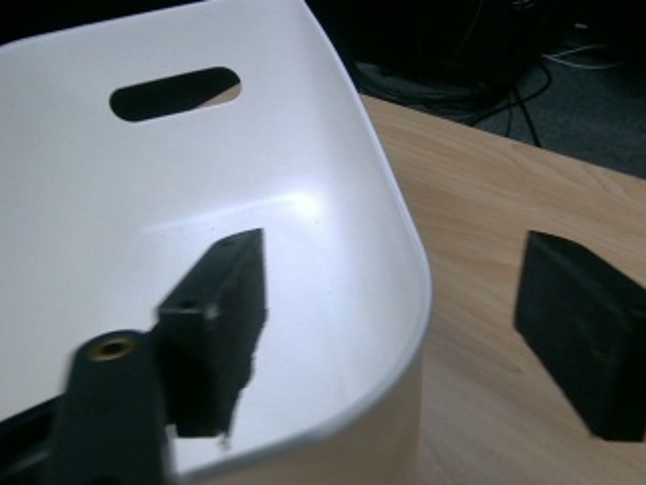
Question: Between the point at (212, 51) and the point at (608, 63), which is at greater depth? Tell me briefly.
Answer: The point at (608, 63), by depth.

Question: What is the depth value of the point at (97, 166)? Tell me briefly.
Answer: Looks like 0.288m.

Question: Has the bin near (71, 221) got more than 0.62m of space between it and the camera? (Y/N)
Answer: N

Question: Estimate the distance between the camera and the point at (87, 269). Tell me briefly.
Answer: The camera is 0.284m from the point at (87, 269).

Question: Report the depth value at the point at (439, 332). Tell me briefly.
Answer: It's about 0.248m away.

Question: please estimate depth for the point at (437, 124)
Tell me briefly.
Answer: It's roughly 0.395m from the lens.

